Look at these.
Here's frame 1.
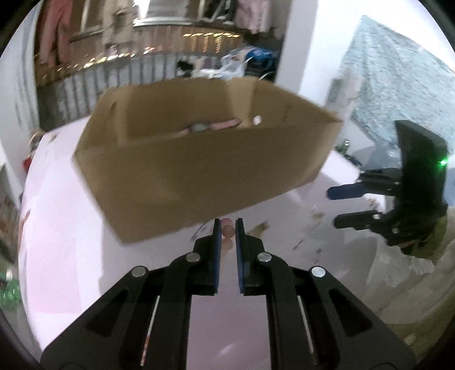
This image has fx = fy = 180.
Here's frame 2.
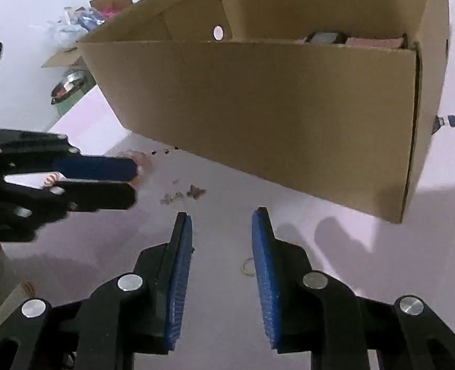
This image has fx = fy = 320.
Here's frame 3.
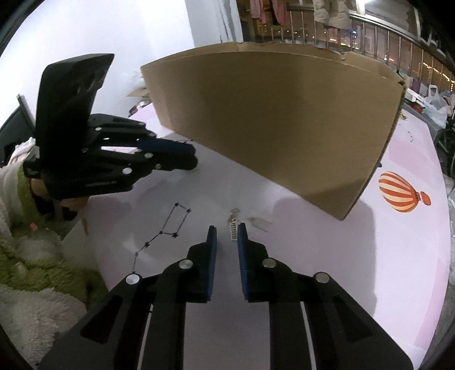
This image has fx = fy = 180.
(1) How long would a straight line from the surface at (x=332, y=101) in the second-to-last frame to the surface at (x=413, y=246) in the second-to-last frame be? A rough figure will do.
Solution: 10 cm.
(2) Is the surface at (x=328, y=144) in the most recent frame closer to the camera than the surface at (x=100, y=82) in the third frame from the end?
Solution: Yep.
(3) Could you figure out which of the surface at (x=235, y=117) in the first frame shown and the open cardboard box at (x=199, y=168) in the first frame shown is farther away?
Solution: The surface at (x=235, y=117) in the first frame shown.
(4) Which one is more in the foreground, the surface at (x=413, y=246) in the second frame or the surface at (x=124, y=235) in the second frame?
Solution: The surface at (x=413, y=246) in the second frame.
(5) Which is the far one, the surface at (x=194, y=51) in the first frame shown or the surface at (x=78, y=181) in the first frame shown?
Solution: The surface at (x=194, y=51) in the first frame shown.
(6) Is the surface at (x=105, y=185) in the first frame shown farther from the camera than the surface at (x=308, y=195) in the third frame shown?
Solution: Nope.
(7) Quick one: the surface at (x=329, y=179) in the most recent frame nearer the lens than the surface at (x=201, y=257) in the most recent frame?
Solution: Nope.
